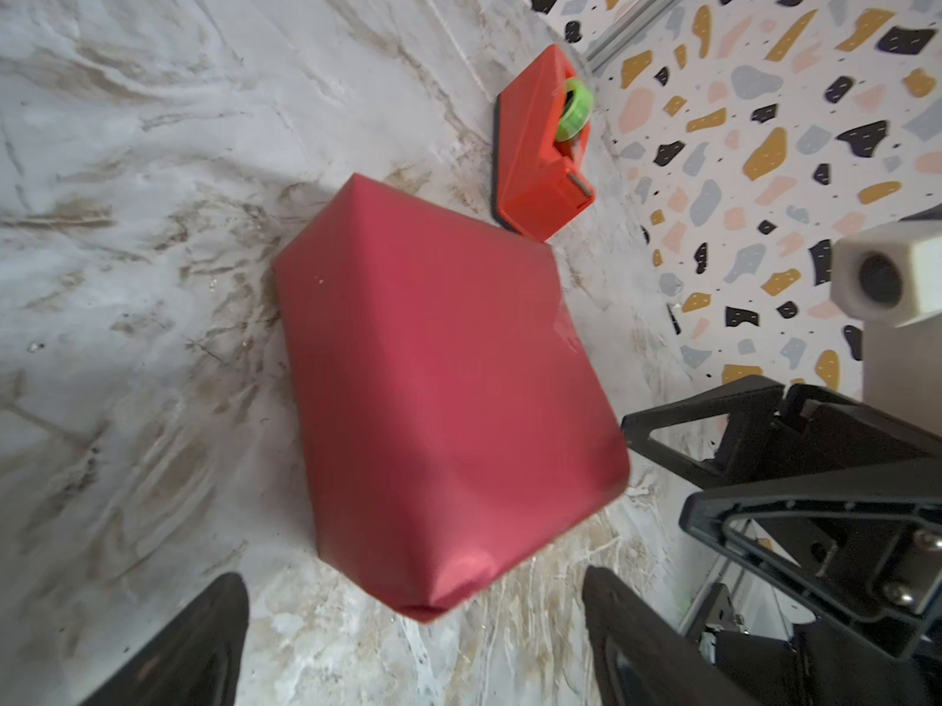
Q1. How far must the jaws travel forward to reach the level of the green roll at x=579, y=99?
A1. 32.8 centimeters

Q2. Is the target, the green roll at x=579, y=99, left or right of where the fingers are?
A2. Right

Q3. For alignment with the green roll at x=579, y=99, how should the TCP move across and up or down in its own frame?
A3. 14.1 centimeters right and 13.1 centimeters up

